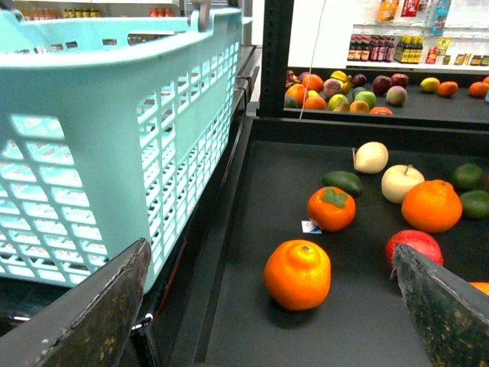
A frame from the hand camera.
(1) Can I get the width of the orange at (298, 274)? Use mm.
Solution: Around 95 millimetres, I'd say.
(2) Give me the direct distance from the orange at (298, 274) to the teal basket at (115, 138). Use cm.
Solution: That's roughly 31.6 centimetres.
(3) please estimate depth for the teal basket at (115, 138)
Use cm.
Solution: Depth: 16.1 centimetres.
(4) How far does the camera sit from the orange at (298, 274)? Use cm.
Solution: Its depth is about 40.6 centimetres.
